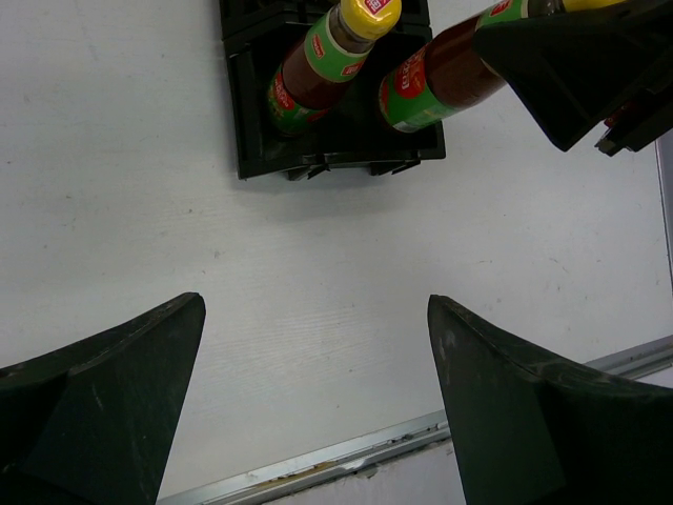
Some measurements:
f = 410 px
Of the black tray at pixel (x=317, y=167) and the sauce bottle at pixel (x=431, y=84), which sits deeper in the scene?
the black tray
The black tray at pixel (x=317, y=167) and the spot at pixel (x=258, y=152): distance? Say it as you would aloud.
two inches
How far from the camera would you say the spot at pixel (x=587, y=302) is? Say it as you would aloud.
twenty-one inches
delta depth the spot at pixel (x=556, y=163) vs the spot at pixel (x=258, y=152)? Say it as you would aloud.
seven inches
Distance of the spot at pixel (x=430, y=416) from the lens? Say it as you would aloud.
eighteen inches
